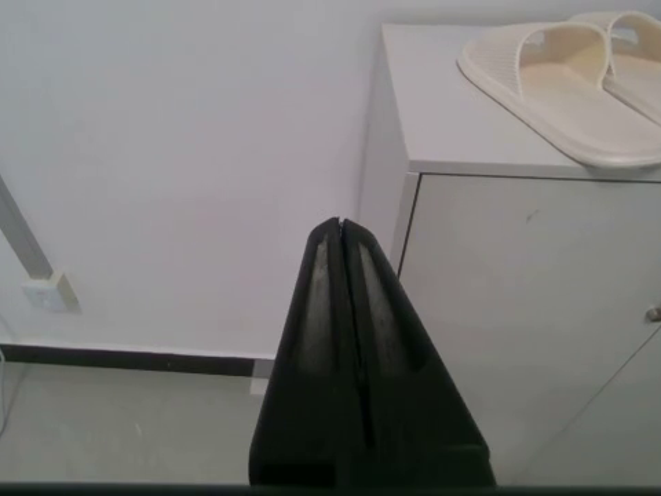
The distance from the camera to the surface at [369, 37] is 43.2 centimetres.
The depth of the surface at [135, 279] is 63.8 centimetres.
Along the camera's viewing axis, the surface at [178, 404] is 75.6 centimetres out.
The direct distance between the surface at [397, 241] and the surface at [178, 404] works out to 63.2 centimetres.
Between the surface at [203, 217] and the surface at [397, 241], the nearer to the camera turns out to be the surface at [397, 241].
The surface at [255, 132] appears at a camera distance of 49.0 centimetres.
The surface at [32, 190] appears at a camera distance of 53.6 centimetres.
